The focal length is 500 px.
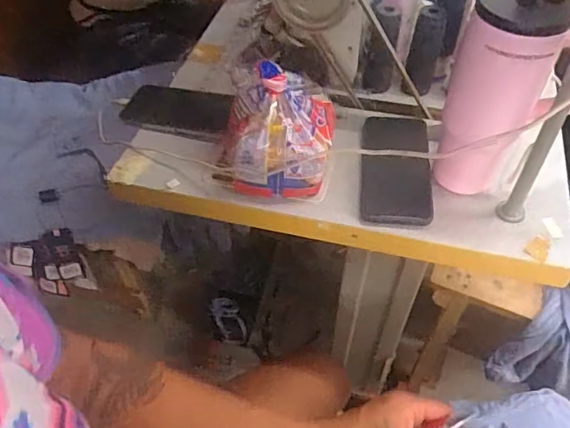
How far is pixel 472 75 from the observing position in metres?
0.469

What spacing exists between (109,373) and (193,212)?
9.00 inches

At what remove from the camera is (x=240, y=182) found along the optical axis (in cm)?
56.7

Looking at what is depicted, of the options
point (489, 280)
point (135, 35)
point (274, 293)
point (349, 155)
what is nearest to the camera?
point (349, 155)

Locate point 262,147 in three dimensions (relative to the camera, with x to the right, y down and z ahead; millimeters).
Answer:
(-24, -71, 529)

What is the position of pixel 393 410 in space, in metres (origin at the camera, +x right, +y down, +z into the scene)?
(0.093, 0.167, 0.427)

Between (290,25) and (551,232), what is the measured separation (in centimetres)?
38.4

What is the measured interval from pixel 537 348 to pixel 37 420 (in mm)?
750

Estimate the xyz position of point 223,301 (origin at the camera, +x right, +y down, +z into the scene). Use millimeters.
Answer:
(-139, 199, 1136)

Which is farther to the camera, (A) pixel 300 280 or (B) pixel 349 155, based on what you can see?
(A) pixel 300 280

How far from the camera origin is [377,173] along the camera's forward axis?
2.504ft

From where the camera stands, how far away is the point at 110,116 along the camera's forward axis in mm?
905

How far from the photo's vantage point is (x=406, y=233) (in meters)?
0.547

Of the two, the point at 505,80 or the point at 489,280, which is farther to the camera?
the point at 489,280

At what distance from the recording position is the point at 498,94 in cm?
47.2

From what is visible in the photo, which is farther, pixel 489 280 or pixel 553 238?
pixel 489 280

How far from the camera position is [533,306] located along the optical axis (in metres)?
0.801

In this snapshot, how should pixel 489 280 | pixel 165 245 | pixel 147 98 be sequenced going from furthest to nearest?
1. pixel 165 245
2. pixel 489 280
3. pixel 147 98

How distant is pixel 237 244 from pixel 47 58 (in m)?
0.608

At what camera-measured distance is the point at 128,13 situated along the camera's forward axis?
38.08 inches

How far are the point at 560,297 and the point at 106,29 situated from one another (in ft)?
3.156

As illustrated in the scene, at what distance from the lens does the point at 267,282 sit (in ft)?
4.215
